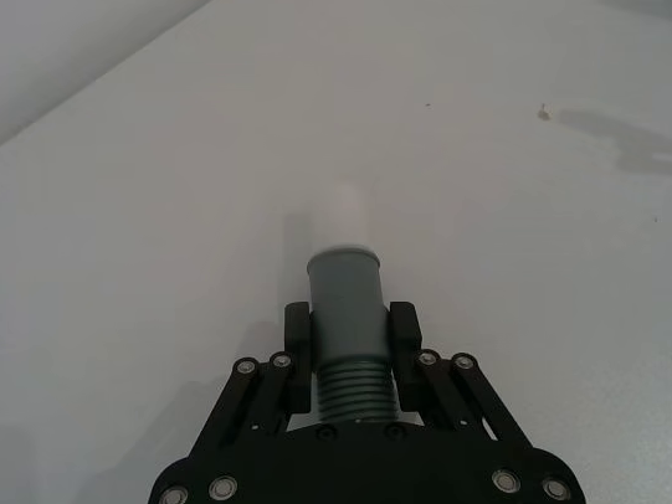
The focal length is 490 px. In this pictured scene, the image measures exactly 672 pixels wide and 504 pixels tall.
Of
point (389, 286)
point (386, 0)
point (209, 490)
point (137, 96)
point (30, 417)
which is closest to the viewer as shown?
point (209, 490)

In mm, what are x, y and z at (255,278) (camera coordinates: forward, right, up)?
(172, -28, -9)

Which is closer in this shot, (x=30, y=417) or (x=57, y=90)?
(x=30, y=417)

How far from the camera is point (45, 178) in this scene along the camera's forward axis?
0.182 metres

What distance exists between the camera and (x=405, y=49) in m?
0.236

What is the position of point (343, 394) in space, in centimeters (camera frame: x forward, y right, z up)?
(14.0, 0.2, -4.1)

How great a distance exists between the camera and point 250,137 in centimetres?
20.2

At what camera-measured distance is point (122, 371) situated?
0.151m

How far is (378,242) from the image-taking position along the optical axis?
0.183 m

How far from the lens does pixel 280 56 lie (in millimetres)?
226

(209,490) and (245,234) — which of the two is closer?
(209,490)

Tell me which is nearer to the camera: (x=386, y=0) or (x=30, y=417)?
(x=30, y=417)

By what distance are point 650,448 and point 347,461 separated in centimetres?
11.6

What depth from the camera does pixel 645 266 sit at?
0.187 metres

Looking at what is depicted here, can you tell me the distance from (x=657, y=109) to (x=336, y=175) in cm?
15.8

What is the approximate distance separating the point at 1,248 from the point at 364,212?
128 millimetres

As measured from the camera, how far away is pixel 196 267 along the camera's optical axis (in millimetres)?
171

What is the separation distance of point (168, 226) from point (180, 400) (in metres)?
0.063

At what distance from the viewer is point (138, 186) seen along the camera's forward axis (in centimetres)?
18.4

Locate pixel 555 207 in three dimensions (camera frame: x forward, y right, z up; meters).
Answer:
(0.197, 0.089, 0.018)

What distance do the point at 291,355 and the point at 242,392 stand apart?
1.8cm

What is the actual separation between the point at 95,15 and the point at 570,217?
9.01 inches

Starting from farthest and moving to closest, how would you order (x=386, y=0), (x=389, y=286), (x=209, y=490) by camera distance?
(x=386, y=0) → (x=389, y=286) → (x=209, y=490)
